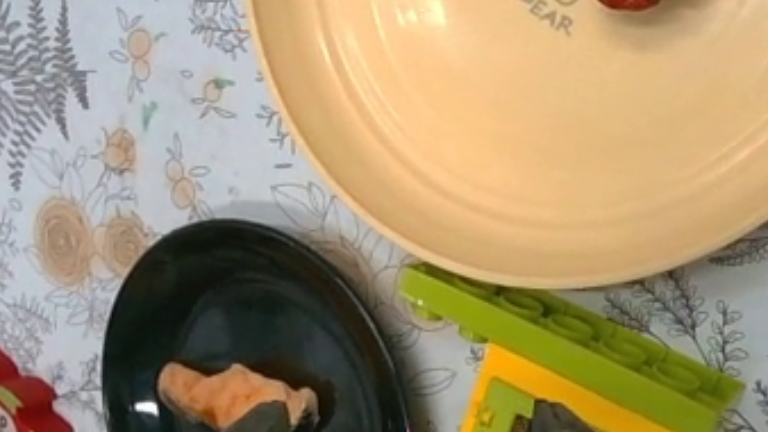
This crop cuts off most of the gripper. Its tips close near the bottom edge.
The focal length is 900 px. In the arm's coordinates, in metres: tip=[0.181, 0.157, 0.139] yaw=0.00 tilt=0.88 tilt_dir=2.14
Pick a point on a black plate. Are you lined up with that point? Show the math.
Black plate: at (221, 294)
Where the gripper would land if lowered vertically: (655, 315)
Gap right in the image ≈ -0.161 m
Gap up in the image ≈ -0.006 m, after correcting for the viewing angle (in raw pixels, the point is above the landing spot)
Image right, in the arm's axes = (cos(yaw), sin(yaw)) = (cos(0.00), sin(0.00)) = (1.000, 0.000)
Image up, in the arm's axes = (-sin(yaw), cos(yaw)) = (0.000, 1.000)
Move = gap right × image right + gap up × image up = -0.161 × (1.000, 0.000) + (-0.006) × (0.000, 1.000) = (-0.161, -0.006) m
New position = tip + move = (0.181, 0.157) + (-0.161, -0.006) = (0.020, 0.151) m
Distance to move = √((-0.161)² + (-0.006)²) = 0.161 m
Lined up (within 0.02 m)? 0.161 ≥ 0.02, so no
